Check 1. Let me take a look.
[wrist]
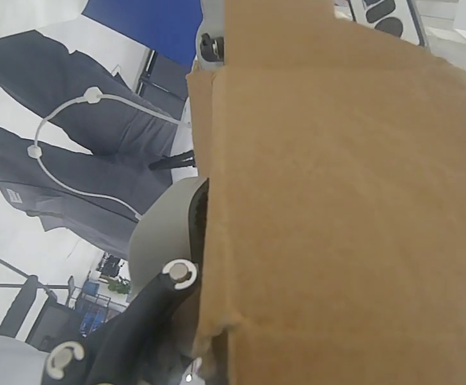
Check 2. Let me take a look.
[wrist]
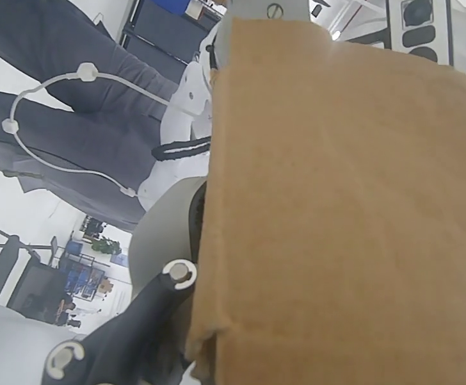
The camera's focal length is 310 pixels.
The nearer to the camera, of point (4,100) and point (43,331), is point (43,331).
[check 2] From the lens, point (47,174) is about 699 mm away.
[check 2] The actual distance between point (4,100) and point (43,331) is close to 602 mm.
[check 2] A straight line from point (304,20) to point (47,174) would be 717 mm long.
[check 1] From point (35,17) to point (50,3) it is 34 mm.
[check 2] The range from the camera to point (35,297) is 2509 mm.
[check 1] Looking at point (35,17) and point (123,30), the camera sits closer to point (35,17).
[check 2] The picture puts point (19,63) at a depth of 780 mm.
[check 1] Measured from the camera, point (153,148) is 857 mm away.
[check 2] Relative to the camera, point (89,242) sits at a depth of 5743 mm.
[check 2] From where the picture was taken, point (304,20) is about 166 mm away.
